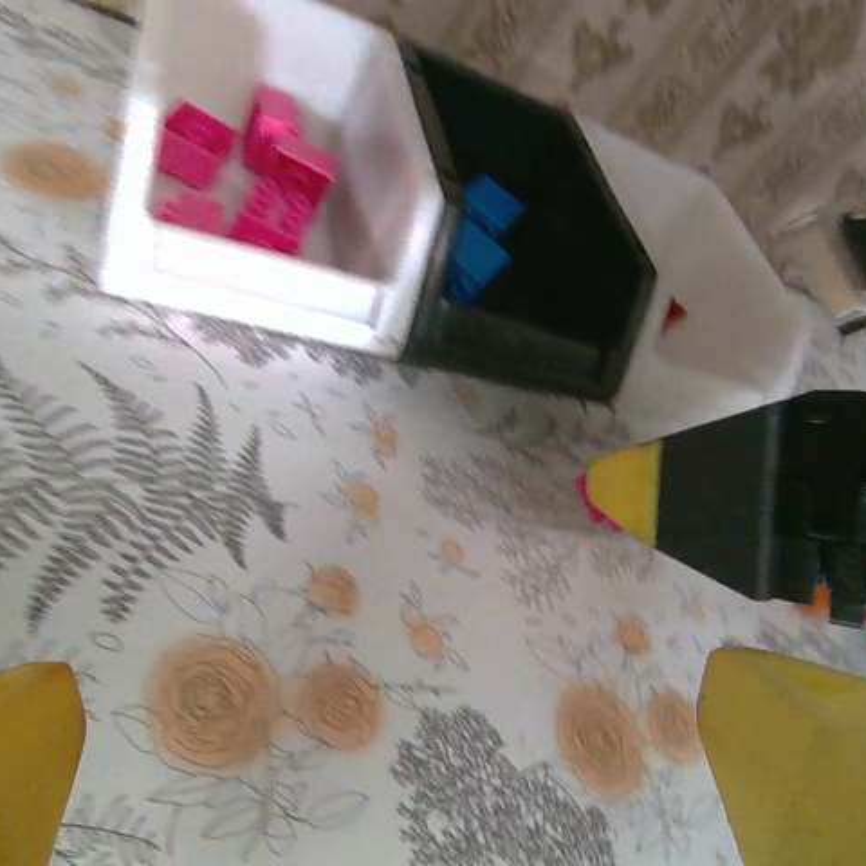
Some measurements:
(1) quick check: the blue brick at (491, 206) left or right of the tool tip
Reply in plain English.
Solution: With the gripper as reference, the blue brick at (491, 206) sits to the right.
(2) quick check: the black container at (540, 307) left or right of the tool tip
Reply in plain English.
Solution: With the gripper as reference, the black container at (540, 307) sits to the right.
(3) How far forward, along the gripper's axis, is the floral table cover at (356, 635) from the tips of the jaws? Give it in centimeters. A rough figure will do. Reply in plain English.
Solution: The fingertips would come level with the floral table cover at (356, 635) after a forward move of 12 centimeters.
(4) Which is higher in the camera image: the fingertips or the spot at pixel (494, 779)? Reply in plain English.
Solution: In the camera image, the fingertips appear higher than the spot at pixel (494, 779).
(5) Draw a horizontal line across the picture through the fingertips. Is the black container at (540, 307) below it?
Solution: No.
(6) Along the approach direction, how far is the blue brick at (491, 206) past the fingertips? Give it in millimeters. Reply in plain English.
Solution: The fingertips would come level with the blue brick at (491, 206) after a forward move of 344 millimeters.
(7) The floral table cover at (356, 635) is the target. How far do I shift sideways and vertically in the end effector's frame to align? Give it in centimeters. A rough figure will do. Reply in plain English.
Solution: To center the floral table cover at (356, 635) on the tool axis, the gripper moves 1 centimeter left and 10 centimeters down.
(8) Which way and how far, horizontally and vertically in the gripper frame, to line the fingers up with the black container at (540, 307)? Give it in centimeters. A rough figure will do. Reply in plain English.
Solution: The sideways and vertical offset from the gripper's axis to the black container at (540, 307) is 9 centimeters right and 4 centimeters down.
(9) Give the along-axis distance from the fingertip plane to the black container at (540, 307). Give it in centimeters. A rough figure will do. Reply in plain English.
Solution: To be level with the black container at (540, 307), the gripper must still advance 32 centimeters.
